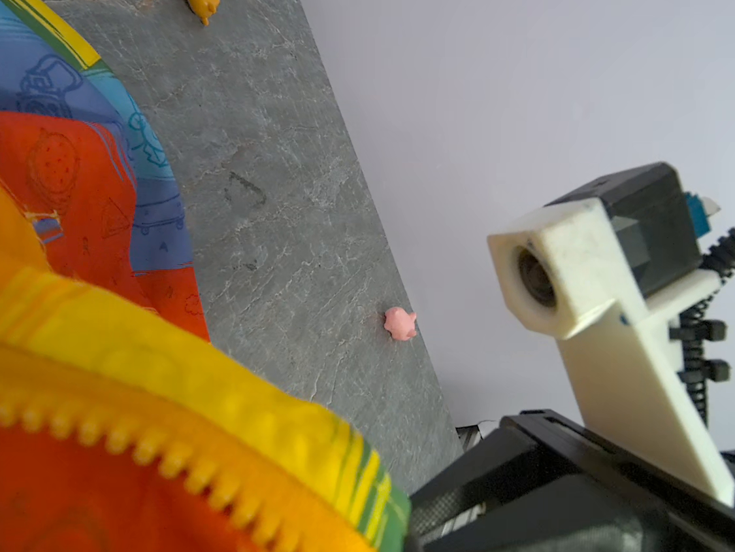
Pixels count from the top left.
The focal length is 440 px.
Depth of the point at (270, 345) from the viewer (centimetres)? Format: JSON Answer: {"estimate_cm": 35.9}
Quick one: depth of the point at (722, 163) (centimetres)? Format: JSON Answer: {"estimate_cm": 48.1}
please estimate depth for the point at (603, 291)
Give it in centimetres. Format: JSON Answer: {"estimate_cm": 9.5}
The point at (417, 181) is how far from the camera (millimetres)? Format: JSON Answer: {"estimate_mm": 593}
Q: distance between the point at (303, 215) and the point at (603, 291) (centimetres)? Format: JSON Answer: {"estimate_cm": 37.5}
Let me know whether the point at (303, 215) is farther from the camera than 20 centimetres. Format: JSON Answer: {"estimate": true}
